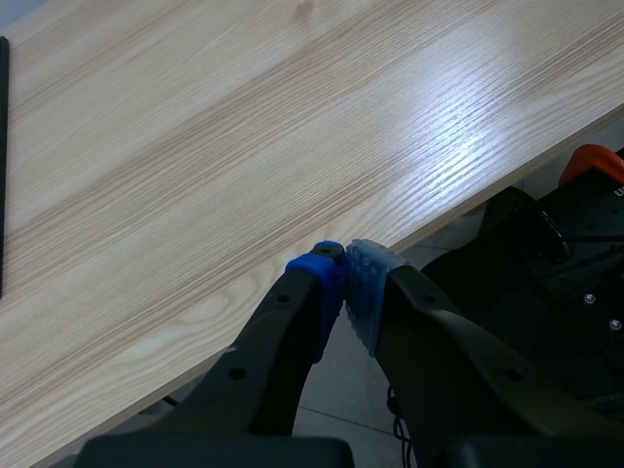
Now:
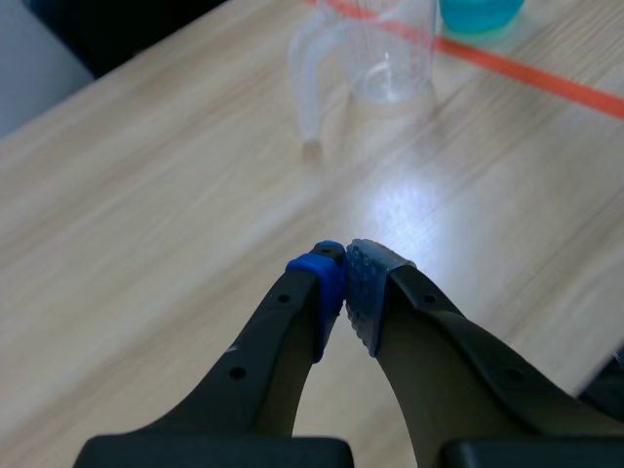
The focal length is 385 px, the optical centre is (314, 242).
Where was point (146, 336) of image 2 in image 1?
[143, 154]
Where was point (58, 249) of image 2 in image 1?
[88, 89]
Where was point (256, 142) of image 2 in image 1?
[259, 3]
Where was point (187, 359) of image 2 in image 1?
[170, 170]
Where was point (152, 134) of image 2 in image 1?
out of view
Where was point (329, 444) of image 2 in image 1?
on the gripper
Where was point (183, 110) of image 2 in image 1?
out of view
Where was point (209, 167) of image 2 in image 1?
[215, 24]
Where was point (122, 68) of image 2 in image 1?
out of view
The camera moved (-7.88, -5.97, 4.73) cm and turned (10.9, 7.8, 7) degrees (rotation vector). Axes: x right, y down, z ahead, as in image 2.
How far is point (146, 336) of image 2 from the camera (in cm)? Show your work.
In image 1: (143, 154)
Lens distortion: small
Corrected for the turn = (143, 154) rotated by (-10.9, -7.8, -7) degrees = (75, 251)
Shift in y = 251 − 336 = -85 px
Pixels from centre = 251 − 242 = 9 px
Depth = (focal length × move down − pixels from centre × move ahead) ÷ shift = (385 × (-5.97) − 9 × 4.73) ÷ (-85) = (-2298.45 − 42.57) ÷ (-85) = -2341.02 ÷ (-85) = 27.5 cm
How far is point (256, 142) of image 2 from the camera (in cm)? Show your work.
In image 1: (259, 3)
Lens distortion: small
Corrected for the turn = (259, 3) rotated by (-10.9, -7.8, -7) degrees = (189, 100)
Shift in x = 189 − 256 = -67 px
Pixels from centre = 189 − 314 = -125 px
Depth = (focal length × move right − pixels from centre × move ahead) ÷ shift = (385 × (-7.88) − (-125) × 4.73) ÷ (-67) = (-3033.8 − (-591.25)) ÷ (-67) = -2442.55 ÷ (-67) = 36.5 cm
